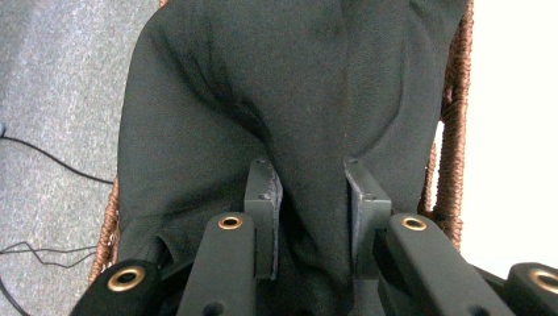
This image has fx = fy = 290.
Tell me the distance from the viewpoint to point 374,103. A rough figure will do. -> 96 mm.
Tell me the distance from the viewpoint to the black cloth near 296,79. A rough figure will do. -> 78 mm.
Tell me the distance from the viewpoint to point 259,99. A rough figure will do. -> 83 mm.
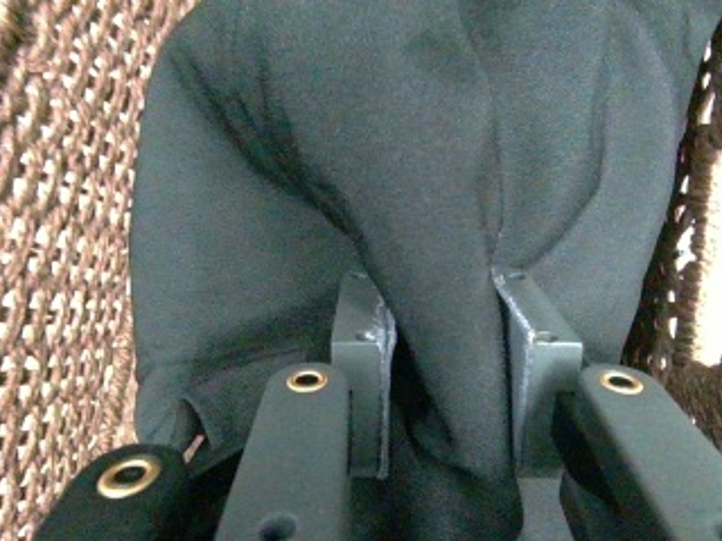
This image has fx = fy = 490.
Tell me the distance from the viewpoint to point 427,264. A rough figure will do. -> 80 mm.
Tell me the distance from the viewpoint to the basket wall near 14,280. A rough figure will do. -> 195 mm.
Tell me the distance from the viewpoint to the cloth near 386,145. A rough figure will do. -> 79 mm.
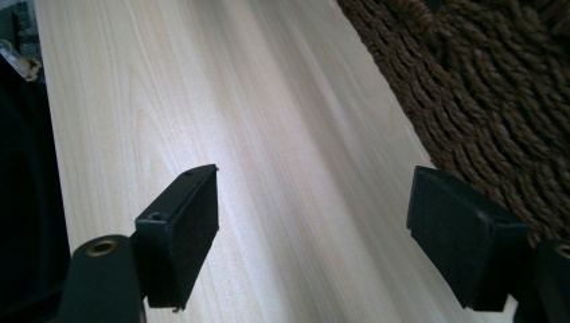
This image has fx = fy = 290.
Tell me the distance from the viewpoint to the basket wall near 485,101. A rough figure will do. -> 133 mm.
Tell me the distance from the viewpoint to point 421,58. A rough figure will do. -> 169 mm.
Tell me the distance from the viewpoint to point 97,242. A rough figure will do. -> 67 mm.
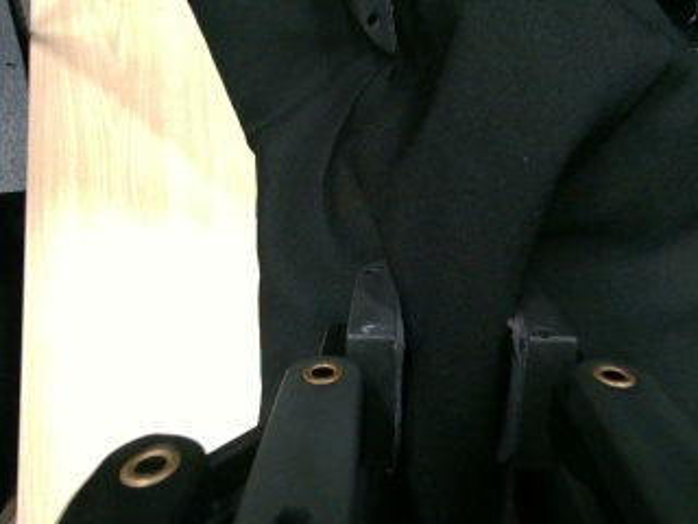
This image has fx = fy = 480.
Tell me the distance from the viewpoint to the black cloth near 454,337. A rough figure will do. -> 78 mm.
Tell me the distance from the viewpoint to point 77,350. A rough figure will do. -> 366 mm.
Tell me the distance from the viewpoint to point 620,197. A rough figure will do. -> 87 mm.
